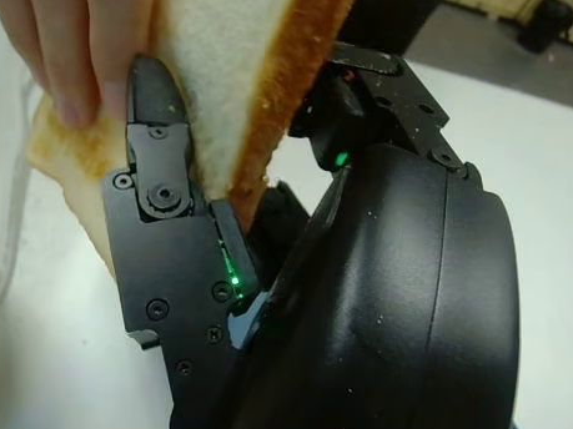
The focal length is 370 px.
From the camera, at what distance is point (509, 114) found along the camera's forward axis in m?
0.48

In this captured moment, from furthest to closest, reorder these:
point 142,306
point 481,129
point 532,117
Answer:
point 532,117 > point 481,129 > point 142,306

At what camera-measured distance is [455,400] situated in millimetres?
55

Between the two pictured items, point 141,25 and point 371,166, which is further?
point 141,25

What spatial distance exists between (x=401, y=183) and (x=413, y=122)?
0.03 meters

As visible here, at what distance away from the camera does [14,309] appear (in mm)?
179

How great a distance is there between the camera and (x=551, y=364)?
0.899ft

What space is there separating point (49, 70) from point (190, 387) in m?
0.10

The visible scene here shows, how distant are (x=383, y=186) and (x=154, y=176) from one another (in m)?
0.05

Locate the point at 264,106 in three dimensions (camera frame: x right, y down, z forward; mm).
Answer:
(-6, -26, 92)

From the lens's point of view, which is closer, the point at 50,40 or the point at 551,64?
the point at 50,40

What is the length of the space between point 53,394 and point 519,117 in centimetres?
54.2

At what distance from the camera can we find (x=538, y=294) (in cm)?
31.1

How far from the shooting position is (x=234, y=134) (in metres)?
0.09

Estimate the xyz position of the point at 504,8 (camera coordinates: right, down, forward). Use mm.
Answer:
(2000, -1898, 3710)

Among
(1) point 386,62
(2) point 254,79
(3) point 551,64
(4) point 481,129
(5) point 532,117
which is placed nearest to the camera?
(2) point 254,79

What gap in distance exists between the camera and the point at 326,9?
0.09 meters

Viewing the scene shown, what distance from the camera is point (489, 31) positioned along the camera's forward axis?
132.59 inches

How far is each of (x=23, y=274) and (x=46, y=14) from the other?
149mm

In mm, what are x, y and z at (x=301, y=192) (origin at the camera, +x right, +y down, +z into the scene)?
(11, -16, 287)

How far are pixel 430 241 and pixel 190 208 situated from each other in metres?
0.05

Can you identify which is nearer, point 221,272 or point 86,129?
point 221,272

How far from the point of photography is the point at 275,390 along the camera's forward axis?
5.6cm
